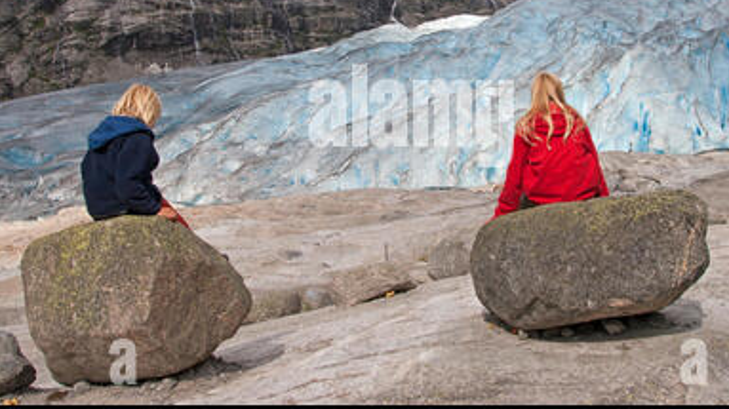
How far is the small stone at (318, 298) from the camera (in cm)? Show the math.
Edges: (301, 298), (331, 299)
Physical size ≈ 35.2 cm
Apparent size = sqrt((331 - 301)^2 + (299 - 298)^2) = 30 px
Focal length ≈ 700 px
Distance from the camera = focal length * physical size / apparent size = 700 * 35.2 / 30 = 821.3 cm
